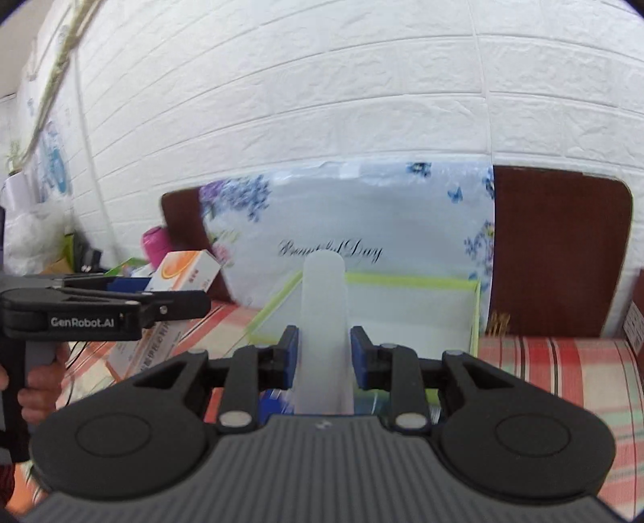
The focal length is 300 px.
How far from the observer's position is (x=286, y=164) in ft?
1.44

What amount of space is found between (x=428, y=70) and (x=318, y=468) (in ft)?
1.27

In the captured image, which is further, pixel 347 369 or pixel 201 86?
pixel 201 86

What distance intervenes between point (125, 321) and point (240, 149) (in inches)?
16.17

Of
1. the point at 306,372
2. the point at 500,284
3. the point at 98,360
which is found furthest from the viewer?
the point at 98,360

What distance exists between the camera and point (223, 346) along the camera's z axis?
0.48 meters

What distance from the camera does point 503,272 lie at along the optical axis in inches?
13.57

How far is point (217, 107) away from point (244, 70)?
85 mm

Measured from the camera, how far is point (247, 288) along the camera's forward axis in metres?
0.57

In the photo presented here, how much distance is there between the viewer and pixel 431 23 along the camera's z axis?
0.847 ft

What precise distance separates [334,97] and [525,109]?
0.25 metres

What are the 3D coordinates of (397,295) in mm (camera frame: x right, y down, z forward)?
(107, 50, 424)

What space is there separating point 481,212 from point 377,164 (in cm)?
14.5

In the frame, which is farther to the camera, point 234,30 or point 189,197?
point 189,197

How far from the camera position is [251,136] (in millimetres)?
440

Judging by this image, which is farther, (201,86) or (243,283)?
(243,283)

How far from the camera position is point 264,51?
36.0 cm

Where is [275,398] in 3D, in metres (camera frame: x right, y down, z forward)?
(-0.056, 0.160, 0.320)

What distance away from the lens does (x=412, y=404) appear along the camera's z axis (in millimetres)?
63

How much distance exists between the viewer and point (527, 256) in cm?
32.1

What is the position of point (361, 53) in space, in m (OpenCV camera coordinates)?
(0.049, -0.267, 0.314)

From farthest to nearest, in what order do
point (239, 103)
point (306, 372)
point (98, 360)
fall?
point (98, 360) → point (239, 103) → point (306, 372)

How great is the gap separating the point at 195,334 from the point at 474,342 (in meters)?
0.48
